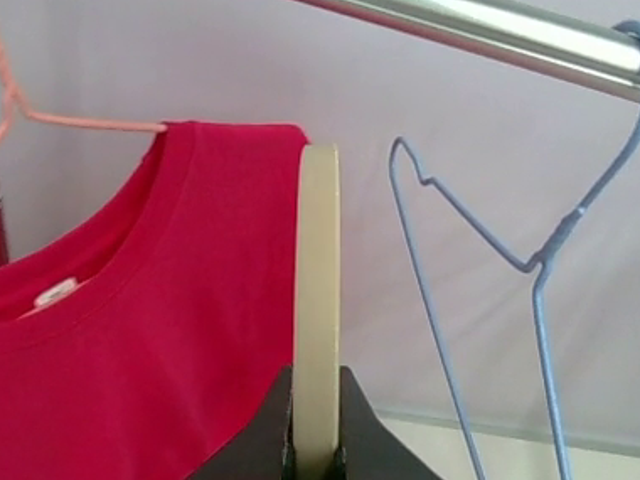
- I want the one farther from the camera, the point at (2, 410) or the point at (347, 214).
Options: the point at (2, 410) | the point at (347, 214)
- the point at (347, 214)
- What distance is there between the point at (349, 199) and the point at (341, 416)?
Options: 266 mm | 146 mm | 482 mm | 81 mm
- 482 mm
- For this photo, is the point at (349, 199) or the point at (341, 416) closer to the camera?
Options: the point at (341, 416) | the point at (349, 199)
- the point at (341, 416)
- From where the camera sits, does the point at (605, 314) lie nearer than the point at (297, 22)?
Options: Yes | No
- No
